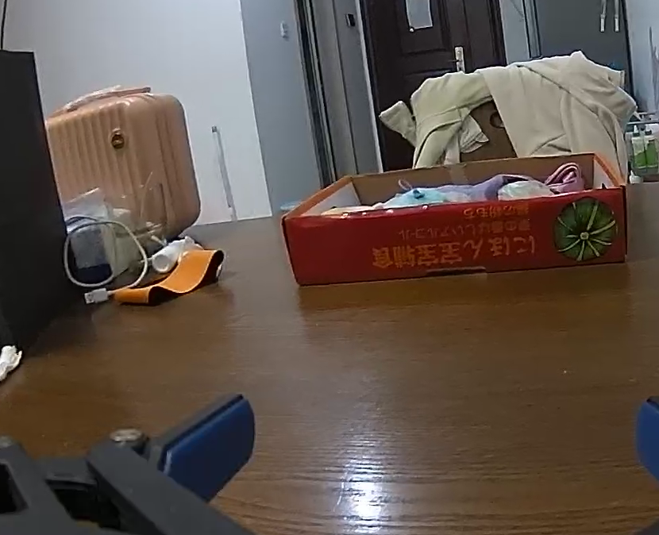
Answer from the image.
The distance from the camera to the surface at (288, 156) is 3.51m.
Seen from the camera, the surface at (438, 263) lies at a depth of 0.55m.
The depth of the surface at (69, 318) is 0.66m.
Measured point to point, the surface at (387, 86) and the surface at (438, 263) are 4.76m apart.
